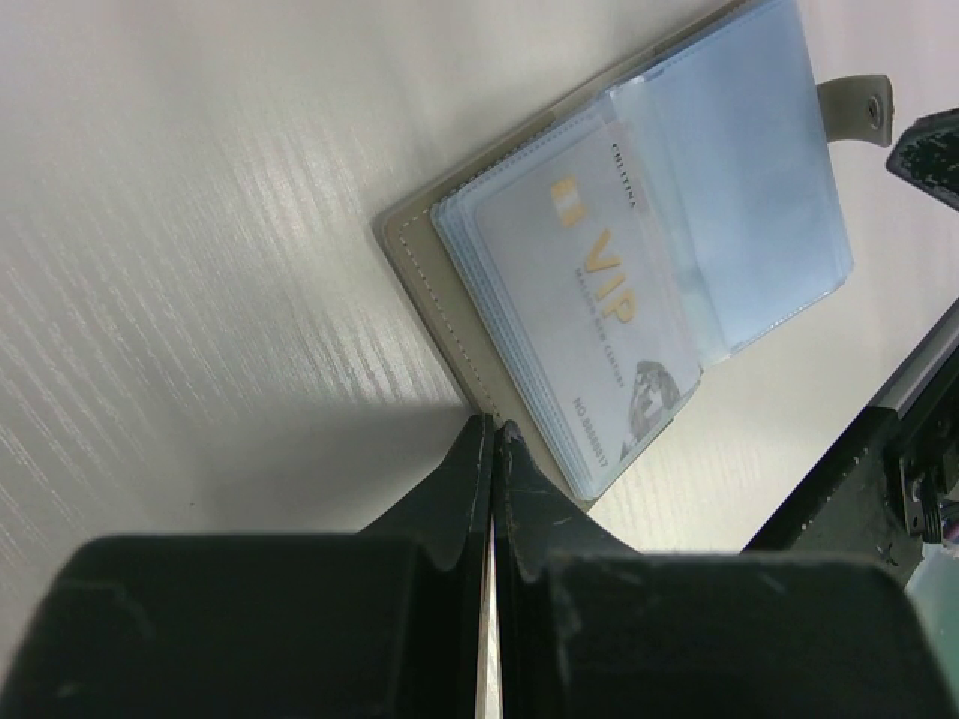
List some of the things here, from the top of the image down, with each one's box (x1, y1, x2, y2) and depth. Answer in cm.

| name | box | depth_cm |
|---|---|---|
| gray card holder wallet | [378, 0, 893, 503] | 18.3 |
| white VIP card | [460, 124, 700, 499] | 15.3 |

